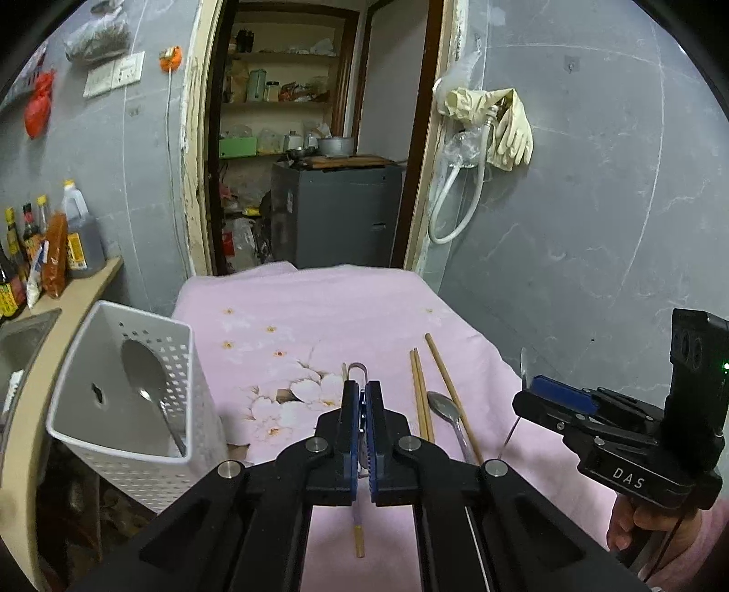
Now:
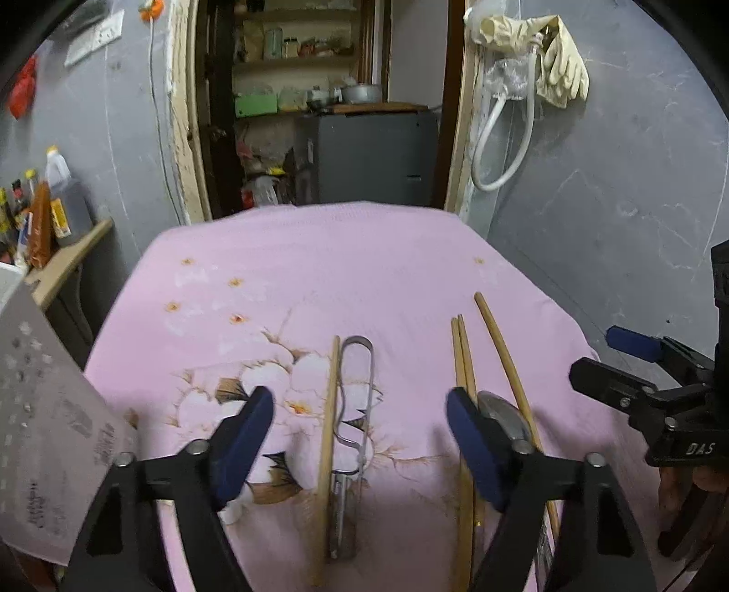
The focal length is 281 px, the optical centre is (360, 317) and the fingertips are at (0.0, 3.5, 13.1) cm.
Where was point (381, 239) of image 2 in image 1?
[363, 297]
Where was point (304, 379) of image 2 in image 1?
[329, 387]
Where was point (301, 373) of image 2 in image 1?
[326, 384]
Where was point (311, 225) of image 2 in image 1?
[313, 286]
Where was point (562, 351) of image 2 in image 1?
[484, 368]
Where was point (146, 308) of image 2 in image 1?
[207, 346]
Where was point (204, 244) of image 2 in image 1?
[236, 297]
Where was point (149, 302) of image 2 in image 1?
[207, 341]
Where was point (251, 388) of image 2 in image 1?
[299, 394]
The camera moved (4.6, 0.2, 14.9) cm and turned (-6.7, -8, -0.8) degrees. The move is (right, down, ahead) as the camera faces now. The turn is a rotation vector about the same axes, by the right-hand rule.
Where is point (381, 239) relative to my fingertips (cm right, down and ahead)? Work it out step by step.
Same point in image 1: (363, 297)
Lens distortion: too large to triangulate
Depth ≈ 31.9 cm
Right of the camera ≈ 2.4 cm
Down from the camera ≈ -9.1 cm
Offset = (right, down, depth) − fingertips = (2.4, -9.1, 31.9) − (0.0, 3.5, 13.1) = (2.4, -12.6, 18.8) cm
Between the fingers? no
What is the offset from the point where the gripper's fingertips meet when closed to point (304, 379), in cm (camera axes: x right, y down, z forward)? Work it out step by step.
Same point in image 1: (329, 387)
Lens distortion: small
With the camera's turn undone = (329, 387) rotated by (6.7, 8, 0.8) degrees = (368, 352)
Disparity in x = 368 − 304 = 64 px
Pixels from centre = 368 − 360 = 8 px
Depth = (focal length × move right − pixels from centre × move ahead) ÷ disparity = (281 × 4.6 − 8 × 14.9) ÷ 64 = (1292.6 − 119.2) ÷ 64 = 1173.4 ÷ 64 = 18.3 cm
Right of the camera ≈ -3.7 cm
Down from the camera ≈ 4.2 cm
Offset = (right, down, depth) − fingertips = (-3.7, 4.2, 18.3) − (0.0, 3.5, 13.1) = (-3.7, 0.7, 5.2) cm
Between the fingers? no
